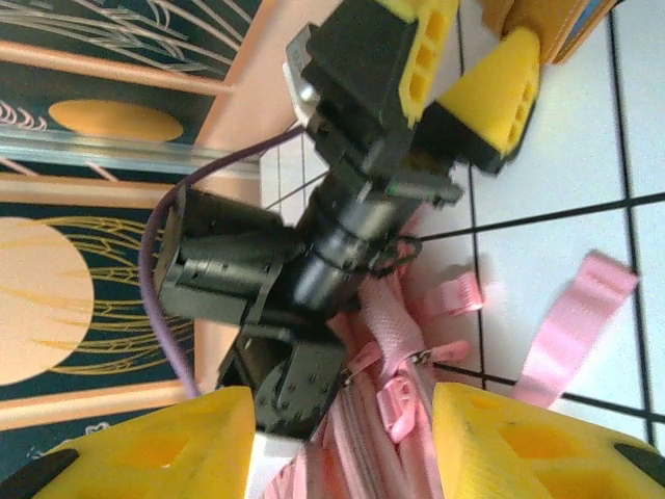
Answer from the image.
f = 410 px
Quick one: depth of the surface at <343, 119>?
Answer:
7.3 inches
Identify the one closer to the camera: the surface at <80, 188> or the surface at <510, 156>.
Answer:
the surface at <510, 156>
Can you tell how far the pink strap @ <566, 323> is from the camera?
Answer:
8.6 inches
